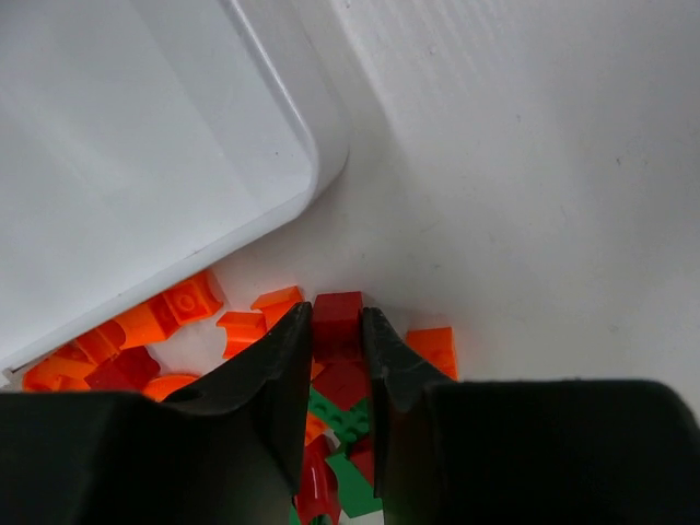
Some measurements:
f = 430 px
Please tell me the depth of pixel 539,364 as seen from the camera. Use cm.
about 15 centimetres
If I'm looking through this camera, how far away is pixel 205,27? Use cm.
about 12 centimetres
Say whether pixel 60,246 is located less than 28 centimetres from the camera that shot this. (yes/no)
yes
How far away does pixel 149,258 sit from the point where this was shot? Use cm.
about 16 centimetres
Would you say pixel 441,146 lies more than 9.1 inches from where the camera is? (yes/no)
no
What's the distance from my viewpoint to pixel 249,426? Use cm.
about 7 centimetres
